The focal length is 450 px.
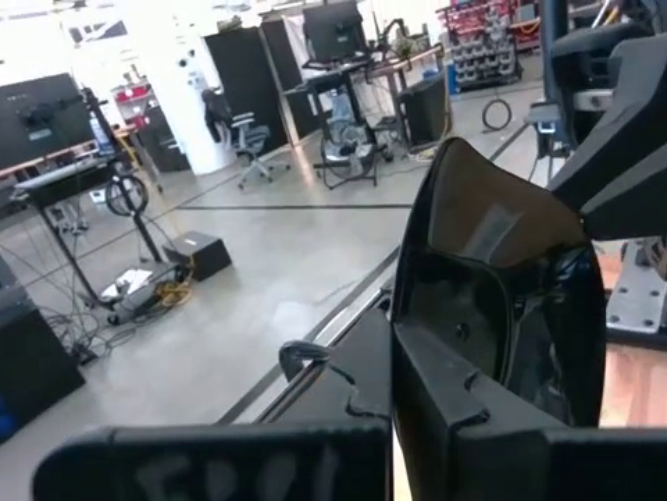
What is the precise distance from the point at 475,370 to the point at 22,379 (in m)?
2.736

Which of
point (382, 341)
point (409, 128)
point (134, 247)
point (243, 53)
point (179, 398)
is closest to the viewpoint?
point (382, 341)

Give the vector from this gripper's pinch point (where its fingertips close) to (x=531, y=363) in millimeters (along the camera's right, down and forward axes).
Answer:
(42, 13, 18)

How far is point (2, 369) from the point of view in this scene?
218.6cm

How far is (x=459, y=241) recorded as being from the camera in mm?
114

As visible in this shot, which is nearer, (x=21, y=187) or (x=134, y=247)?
(x=21, y=187)

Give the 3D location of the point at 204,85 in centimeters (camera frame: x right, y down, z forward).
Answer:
(-147.7, -189.9, 526.1)

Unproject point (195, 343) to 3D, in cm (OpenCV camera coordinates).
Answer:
(-75.3, 50.6, 248.9)

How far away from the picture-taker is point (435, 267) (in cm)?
11.1

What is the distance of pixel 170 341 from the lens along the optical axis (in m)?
2.576

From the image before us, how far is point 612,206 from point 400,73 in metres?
4.571

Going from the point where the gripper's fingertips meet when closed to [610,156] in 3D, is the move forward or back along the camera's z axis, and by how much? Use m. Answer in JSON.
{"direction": "forward", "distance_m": 0.042}

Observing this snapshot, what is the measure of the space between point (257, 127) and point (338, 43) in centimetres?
162.1

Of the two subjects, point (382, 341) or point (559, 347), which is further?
point (559, 347)

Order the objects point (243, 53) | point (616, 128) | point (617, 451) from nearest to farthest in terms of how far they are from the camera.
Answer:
point (617, 451) → point (616, 128) → point (243, 53)

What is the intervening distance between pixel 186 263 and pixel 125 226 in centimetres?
182.8

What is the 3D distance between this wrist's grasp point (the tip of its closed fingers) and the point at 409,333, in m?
0.016

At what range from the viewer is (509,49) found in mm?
4976

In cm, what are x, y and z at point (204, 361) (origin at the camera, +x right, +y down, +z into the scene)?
(-64.5, 55.7, 228.9)

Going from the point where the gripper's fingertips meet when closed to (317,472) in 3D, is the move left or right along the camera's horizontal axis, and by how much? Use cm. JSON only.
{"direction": "left", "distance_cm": 1.6}

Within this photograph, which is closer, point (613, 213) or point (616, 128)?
point (613, 213)

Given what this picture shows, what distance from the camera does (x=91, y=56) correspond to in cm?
514.2

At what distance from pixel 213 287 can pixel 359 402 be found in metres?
3.107

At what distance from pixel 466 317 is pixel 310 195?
412.2 cm

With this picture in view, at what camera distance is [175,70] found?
5244 millimetres

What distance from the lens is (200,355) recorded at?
235.7 cm

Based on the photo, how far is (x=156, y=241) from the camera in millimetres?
3533
